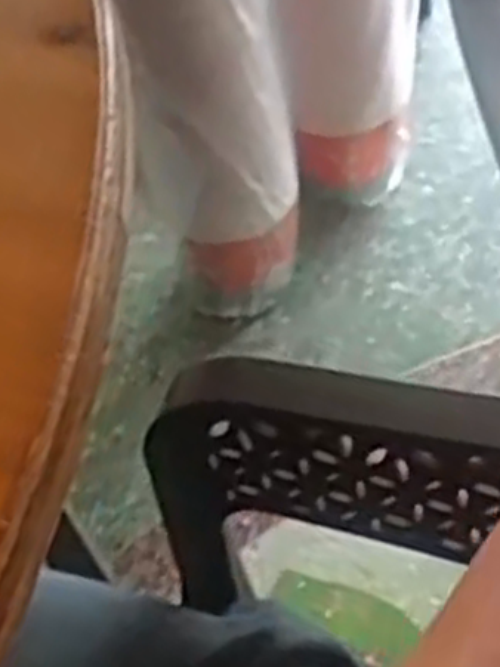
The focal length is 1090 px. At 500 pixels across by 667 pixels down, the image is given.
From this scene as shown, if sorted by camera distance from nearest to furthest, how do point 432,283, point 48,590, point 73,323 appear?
point 73,323 → point 48,590 → point 432,283

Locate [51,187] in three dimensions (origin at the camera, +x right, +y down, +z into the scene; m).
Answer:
(-0.073, -0.054, 0.412)

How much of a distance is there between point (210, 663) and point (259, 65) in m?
0.707

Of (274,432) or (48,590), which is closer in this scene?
(274,432)

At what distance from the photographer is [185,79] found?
1047mm

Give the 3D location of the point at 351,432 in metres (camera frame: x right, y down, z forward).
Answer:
(0.042, 0.040, 0.446)

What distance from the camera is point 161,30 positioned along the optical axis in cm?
100.9

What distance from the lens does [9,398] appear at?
35.2cm

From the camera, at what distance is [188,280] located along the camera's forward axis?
1.310 m

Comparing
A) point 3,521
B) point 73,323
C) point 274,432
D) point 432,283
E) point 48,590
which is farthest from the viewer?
point 432,283

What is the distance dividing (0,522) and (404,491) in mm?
188

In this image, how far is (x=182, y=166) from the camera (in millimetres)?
1132

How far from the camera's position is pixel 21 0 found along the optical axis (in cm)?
48.4

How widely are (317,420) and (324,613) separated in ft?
2.218

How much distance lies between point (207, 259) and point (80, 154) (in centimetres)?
85.9

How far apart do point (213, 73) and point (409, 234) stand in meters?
0.440

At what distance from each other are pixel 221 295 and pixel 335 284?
15.1 centimetres

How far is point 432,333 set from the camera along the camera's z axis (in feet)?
4.218

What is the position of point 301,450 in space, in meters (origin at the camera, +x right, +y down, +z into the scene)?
(0.022, 0.049, 0.461)

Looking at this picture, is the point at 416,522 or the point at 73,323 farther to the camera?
the point at 416,522

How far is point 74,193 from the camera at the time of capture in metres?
0.409

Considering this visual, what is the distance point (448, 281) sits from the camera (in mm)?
1313

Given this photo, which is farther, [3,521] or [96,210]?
[96,210]
